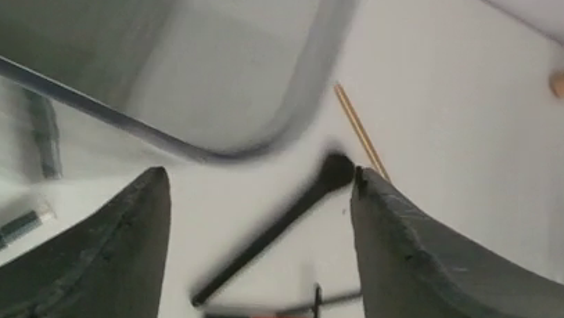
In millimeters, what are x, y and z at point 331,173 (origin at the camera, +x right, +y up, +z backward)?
(44, -12, -543)

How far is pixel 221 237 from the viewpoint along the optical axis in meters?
0.495

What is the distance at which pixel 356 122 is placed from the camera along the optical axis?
573mm

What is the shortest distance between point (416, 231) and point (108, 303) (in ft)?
0.164

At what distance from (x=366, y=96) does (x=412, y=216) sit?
483 mm

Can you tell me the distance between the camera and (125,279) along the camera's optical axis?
0.323 ft

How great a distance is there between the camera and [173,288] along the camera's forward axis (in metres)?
0.472

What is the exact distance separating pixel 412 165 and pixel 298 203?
0.479 feet

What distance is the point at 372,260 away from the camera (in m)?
0.117

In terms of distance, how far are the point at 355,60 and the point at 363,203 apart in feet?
1.535

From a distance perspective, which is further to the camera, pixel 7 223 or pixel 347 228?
pixel 347 228

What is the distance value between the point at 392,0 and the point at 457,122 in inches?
5.89

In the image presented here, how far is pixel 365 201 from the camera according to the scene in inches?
4.88

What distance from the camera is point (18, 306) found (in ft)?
0.221

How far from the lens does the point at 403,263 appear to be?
9.0cm

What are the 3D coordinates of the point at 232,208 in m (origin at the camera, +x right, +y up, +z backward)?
(-0.042, -0.040, -0.502)

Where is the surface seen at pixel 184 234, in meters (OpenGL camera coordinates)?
(-0.078, -0.059, -0.479)

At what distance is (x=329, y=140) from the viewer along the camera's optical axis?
21.95 inches

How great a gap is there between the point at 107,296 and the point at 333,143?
1.569 feet
